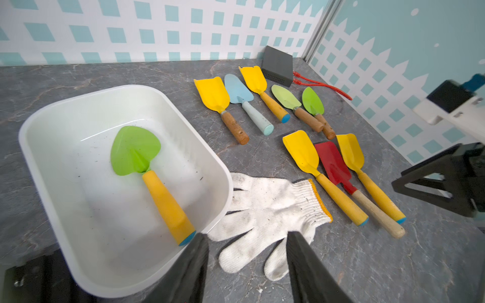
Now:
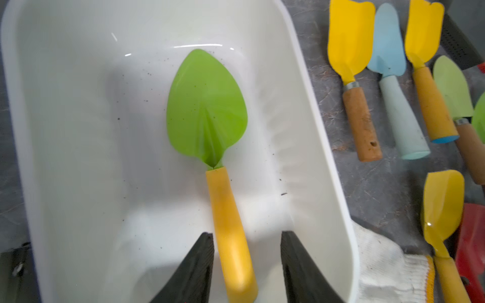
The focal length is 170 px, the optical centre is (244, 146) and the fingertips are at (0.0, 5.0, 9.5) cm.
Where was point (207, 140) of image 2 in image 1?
[138, 162]
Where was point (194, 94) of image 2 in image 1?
[125, 144]
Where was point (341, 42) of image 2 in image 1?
[212, 97]
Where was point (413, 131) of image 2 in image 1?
[261, 119]
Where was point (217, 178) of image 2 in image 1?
[149, 176]
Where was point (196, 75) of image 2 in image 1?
[125, 135]
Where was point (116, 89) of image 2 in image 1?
[74, 162]
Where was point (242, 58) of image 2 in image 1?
[153, 122]
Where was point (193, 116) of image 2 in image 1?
[127, 154]
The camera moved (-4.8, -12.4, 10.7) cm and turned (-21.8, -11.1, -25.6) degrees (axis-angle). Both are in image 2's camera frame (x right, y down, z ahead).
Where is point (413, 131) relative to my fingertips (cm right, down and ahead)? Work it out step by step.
Same point in image 1: (261, 119)
Lens distortion: small
Without the rotation = (261, 119) rotated by (21.8, 11.1, 25.6) degrees = (328, 65)
Shift in x = 328 − 413 = -85 px
Pixels from centre = 328 − 244 = 84 px
Depth = (focal length × move right − pixels from centre × move ahead) ÷ shift = (170 × (-4.8) − 84 × 10.7) ÷ (-85) = (-816 − 898.8) ÷ (-85) = -1714.8 ÷ (-85) = 20.2 cm
Right of the camera = (x − centre x) × depth ÷ focal length = (413 − 244) × 20.2 ÷ 170 = 20.1 cm
Down from the camera = (y − centre y) × depth ÷ focal length = (131 − 146) × 20.2 ÷ 170 = -1.8 cm
Offset = (right, down, depth) − fingertips = (20.1, -1.8, 20.2) − (0.0, 5.0, 9.5) = (20.1, -6.8, 10.7) cm
Would the fingertips close on that exact spot? no
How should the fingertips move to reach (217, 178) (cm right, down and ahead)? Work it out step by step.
Same point in image 1: (149, 176)
Lens distortion: small
Without the rotation = (149, 176) rotated by (21.8, 11.1, 25.6) degrees = (195, 77)
Shift in y = 77 − 178 = -101 px
Pixels from centre = 77 − 146 = -69 px
Depth = (focal length × move down − pixels from centre × move ahead) ÷ shift = (170 × (-12.4) − (-69) × 10.7) ÷ (-101) = (-2108 − (-738.3)) ÷ (-101) = -1369.7 ÷ (-101) = 13.6 cm
Right of the camera ≈ -2.2 cm
Down from the camera ≈ 2.4 cm
Offset = (right, down, depth) − fingertips = (-2.2, 2.4, 13.6) − (0.0, 5.0, 9.5) = (-2.2, -2.6, 4.1) cm
Would the fingertips close on that exact spot? no
